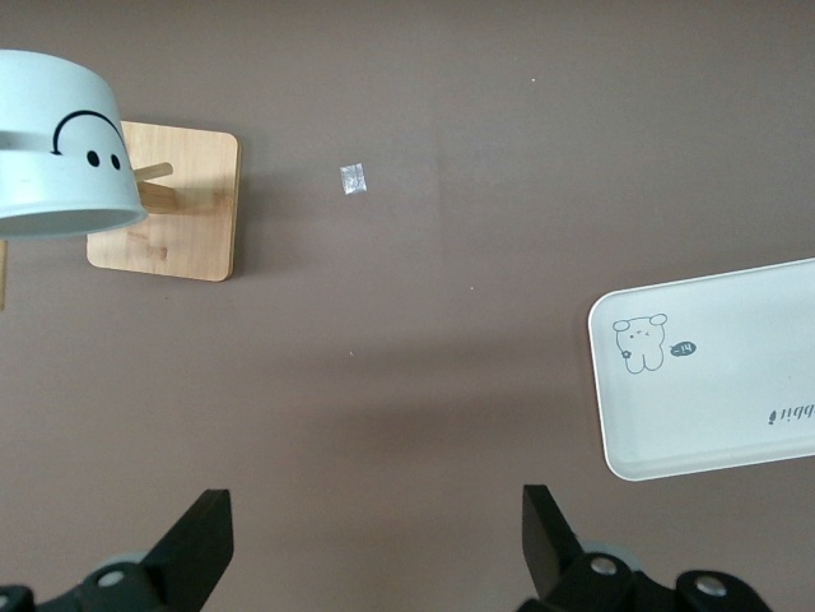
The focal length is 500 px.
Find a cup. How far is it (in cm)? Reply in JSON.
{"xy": [56, 153], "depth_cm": 26.3}
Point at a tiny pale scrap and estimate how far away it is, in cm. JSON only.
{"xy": [353, 180], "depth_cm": 53.1}
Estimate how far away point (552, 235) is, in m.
0.532
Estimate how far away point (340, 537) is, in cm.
58.1
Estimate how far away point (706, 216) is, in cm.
52.4
